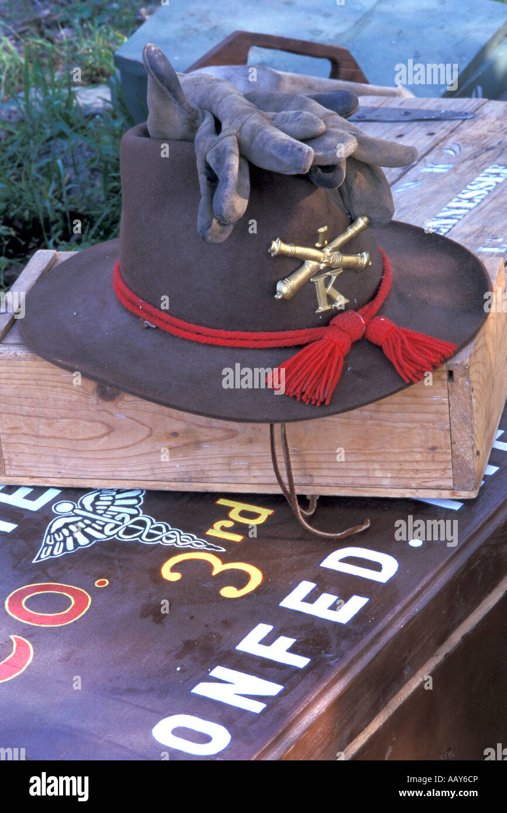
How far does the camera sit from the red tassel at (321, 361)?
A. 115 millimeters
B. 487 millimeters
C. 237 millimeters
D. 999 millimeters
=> D
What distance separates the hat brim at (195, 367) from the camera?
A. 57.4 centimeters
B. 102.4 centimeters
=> B
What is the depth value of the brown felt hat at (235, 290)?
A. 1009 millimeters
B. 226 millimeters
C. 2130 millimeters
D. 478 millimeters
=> A
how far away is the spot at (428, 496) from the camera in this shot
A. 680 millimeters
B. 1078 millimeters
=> B
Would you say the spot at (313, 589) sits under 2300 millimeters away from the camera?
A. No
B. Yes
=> B
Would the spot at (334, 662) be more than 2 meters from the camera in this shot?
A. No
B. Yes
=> A
